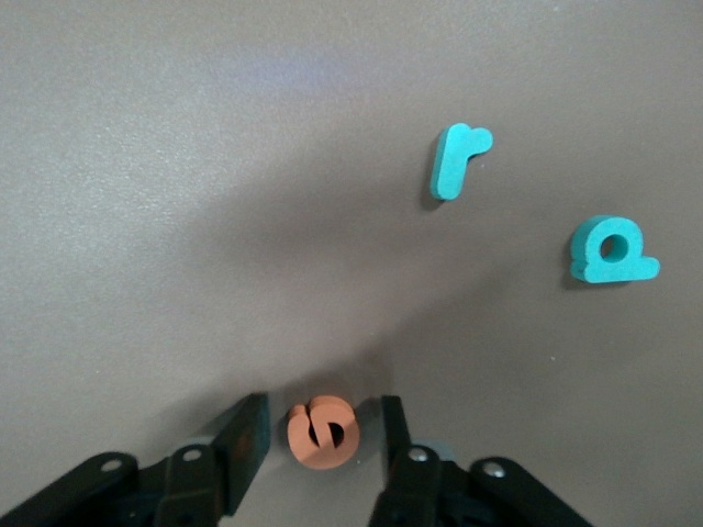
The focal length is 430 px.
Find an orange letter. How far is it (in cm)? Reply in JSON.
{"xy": [322, 432], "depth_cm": 15.1}
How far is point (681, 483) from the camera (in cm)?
18.7
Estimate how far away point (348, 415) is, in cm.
15.2
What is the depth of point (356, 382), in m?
0.16
